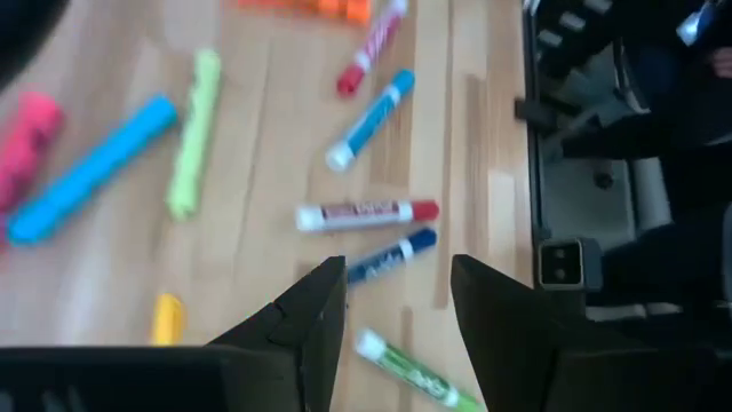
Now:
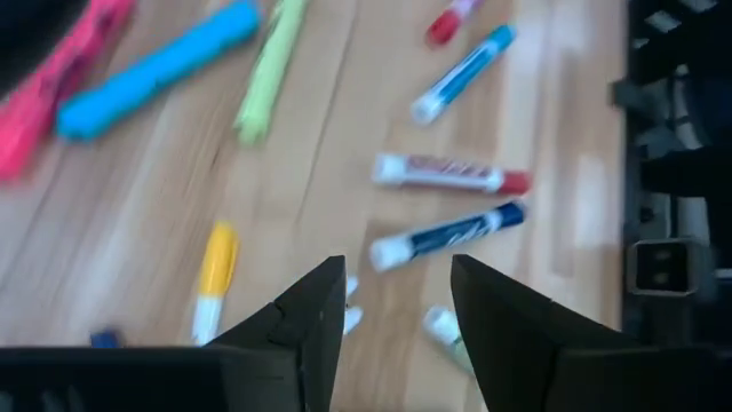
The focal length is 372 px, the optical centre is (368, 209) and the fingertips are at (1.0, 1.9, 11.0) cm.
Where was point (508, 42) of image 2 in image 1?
[410, 85]
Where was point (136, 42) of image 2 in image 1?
[71, 144]
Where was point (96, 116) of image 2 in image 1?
[42, 223]
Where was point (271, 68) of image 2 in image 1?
[192, 151]
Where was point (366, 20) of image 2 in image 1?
[276, 85]
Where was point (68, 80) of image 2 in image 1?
[11, 196]
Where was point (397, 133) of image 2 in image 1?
[317, 180]
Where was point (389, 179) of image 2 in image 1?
[311, 227]
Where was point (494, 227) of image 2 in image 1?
[409, 253]
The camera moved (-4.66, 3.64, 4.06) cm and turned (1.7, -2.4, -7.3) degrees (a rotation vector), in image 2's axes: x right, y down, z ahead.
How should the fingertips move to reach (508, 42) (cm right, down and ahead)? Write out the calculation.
In image 1: (410, 85)
Lens distortion: small
With the camera's turn undone = (410, 85) rotated by (-1.7, 2.4, 7.3) degrees = (440, 104)
Parallax in x = 440 - 508 = -68 px
Pixels from centre = 440 - 368 = 72 px
Depth = (focal length × move right - pixels from centre × move ahead) / parallax = (372 × (-4.66) - 72 × 4.06) / (-68) = (-1733.52 - 292.32) / (-68) = -2025.84 / (-68) = 29.8 cm
Right of the camera = (x - centre x) × depth / focal length = (508 - 368) × 29.8 / 372 = 11.2 cm
Down from the camera = (y - centre y) × depth / focal length = (42 - 209) × 29.8 / 372 = -13.4 cm
Offset = (right, down, depth) - fingertips = (11.2, -13.4, 29.8) - (1.0, 1.9, 11.0) = (10.2, -15.3, 18.8) cm
Is that point where the fingertips would close? no
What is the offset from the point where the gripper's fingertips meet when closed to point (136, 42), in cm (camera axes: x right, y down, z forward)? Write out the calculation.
In image 1: (71, 144)
Lens distortion: small
With the camera's turn undone = (71, 144) rotated by (-1.7, 2.4, 7.3) degrees = (107, 122)
Parallax in y = 122 - 42 = 80 px
Pixels from centre = 122 - 209 = -87 px
Depth = (focal length × move down - pixels from centre × move ahead) / parallax = (372 × 3.64 - (-87) × 4.06) / 80 = (1354.08 - (-353.22)) / 80 = 1707.3 / 80 = 21.3 cm
Right of the camera ≈ -13.5 cm
Down from the camera ≈ -9.6 cm
Offset = (right, down, depth) - fingertips = (-13.5, -9.6, 21.3) - (1.0, 1.9, 11.0) = (-14.5, -11.5, 10.3) cm
Is that point where the fingertips would close? no
